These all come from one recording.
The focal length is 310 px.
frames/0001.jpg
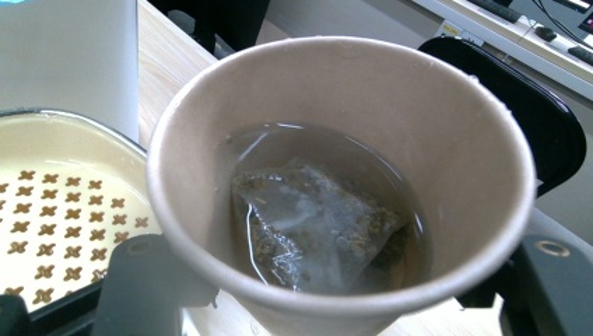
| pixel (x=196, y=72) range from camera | 18.3 inches |
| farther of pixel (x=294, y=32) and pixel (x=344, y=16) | Pixel (x=294, y=32) |
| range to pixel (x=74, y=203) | 6.4 inches |
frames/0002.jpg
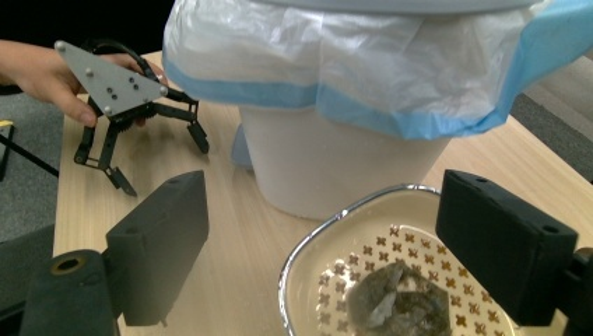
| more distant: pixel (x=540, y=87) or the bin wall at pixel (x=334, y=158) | Pixel (x=540, y=87) |
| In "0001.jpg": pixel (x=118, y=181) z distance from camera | 7.0 inches |
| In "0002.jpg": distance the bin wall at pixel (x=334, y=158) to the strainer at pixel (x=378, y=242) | 2.7 inches |
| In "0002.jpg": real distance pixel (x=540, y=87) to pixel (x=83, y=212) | 72.1 inches |
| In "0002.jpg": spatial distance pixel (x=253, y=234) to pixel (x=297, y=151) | 5.2 inches |
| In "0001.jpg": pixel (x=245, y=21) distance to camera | 53.4 inches |
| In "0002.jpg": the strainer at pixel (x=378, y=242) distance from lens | 8.6 inches |
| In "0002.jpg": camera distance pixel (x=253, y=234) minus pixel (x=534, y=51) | 7.9 inches |
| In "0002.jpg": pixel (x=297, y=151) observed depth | 9.4 inches |
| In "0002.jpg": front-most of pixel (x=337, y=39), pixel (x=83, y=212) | Pixel (x=337, y=39) |
